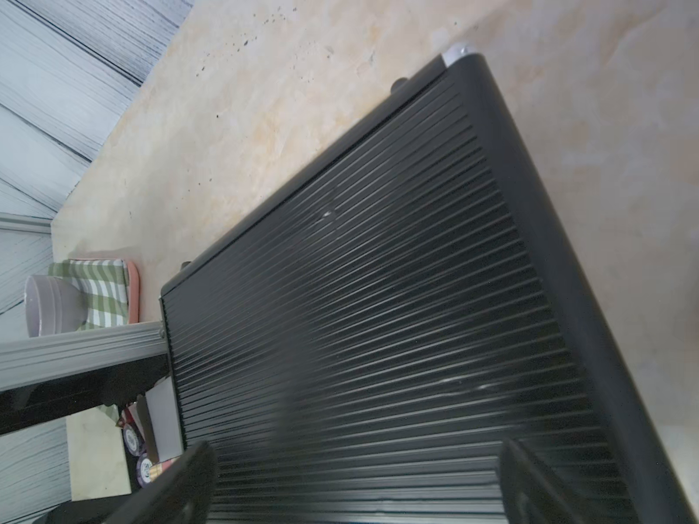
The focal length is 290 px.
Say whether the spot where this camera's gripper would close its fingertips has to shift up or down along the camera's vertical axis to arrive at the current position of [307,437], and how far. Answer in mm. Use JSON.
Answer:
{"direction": "down", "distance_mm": 44}

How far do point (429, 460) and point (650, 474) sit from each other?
0.079 metres

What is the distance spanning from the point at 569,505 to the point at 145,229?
51.7 centimetres

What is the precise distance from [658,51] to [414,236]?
13.9cm

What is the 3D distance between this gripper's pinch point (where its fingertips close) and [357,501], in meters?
0.090

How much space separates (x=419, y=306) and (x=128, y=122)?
54.9cm

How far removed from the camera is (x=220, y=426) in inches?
8.70

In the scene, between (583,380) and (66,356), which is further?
(66,356)

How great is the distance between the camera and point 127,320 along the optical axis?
1.426 feet

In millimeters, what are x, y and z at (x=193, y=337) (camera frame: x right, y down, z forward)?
(-128, 59, 244)

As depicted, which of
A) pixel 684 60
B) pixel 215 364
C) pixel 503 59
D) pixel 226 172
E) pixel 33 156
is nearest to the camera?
pixel 684 60

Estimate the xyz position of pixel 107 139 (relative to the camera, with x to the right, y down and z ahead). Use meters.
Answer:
(-0.413, -0.194, 0.526)

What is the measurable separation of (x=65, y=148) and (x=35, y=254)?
0.311 metres

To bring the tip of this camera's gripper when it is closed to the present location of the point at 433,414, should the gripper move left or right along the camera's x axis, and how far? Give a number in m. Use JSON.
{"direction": "right", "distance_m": 0.036}

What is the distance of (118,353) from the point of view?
259 mm

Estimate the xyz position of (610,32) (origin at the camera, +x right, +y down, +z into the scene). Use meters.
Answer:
(0.131, -0.107, 0.149)

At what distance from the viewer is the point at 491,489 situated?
119mm

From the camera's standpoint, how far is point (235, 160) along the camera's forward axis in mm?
318

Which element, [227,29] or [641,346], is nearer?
[641,346]

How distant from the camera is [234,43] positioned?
0.323 m

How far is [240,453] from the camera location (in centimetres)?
20.7

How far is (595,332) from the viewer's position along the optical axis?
0.340 ft

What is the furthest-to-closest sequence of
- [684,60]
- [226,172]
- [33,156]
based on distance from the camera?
[33,156] → [226,172] → [684,60]

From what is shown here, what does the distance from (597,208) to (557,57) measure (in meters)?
0.080

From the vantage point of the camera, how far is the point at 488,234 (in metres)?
0.124

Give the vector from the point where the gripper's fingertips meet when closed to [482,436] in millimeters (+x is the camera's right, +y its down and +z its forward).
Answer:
(54, 15, 30)

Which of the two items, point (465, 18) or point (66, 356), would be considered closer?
point (465, 18)
